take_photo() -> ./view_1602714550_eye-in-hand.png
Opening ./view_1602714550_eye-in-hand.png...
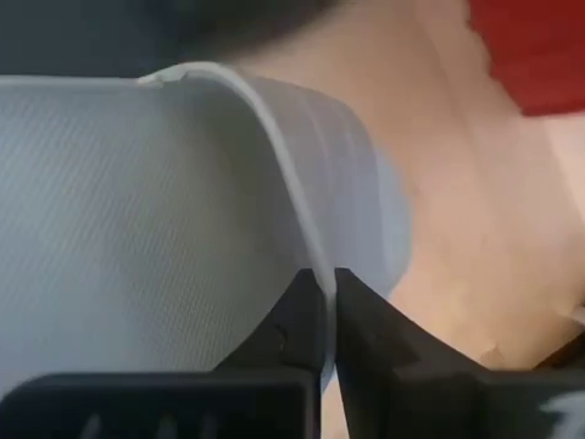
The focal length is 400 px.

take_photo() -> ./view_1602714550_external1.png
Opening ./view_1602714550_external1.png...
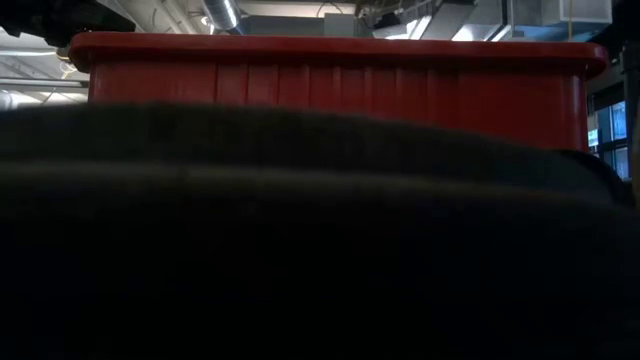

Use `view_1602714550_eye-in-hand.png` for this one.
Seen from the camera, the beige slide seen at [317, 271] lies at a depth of 0.094 m.
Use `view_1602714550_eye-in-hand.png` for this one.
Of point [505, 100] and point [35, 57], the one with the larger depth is point [505, 100].
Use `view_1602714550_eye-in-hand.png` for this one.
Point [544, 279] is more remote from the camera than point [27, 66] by 0.071 m.
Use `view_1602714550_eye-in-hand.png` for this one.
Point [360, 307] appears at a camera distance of 0.078 m.
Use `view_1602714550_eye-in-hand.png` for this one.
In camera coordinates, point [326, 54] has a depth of 0.222 m.
